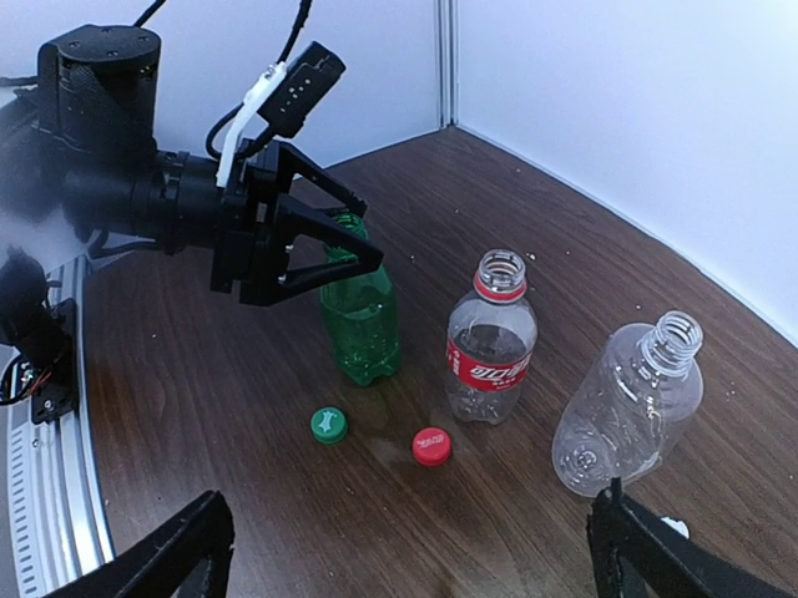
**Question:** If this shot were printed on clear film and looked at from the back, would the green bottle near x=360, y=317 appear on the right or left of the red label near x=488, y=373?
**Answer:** right

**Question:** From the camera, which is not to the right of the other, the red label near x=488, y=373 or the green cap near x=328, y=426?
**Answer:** the green cap

